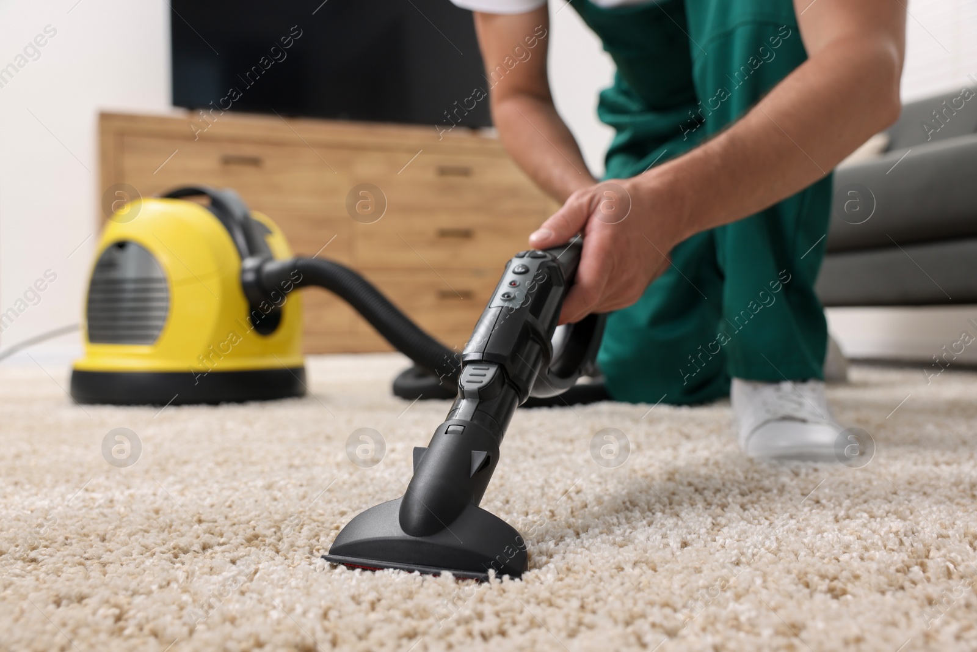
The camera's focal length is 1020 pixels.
<question>The vacuum cleaner @ (227, 311) vs the green trouser leg @ (725, 264): is the first one nearer the camera? Format: JSON</question>
<answer>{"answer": false}</answer>
<question>Distance between the vacuum cleaner @ (227, 311) and the white sneaker @ (784, 420) please
Report lengths in cm. Format: JSON</question>
<answer>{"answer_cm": 91}</answer>
<question>How far is the vacuum cleaner hose @ (367, 309) from where the picture was taken in cm? Format: JSON</question>
<answer>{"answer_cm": 152}</answer>
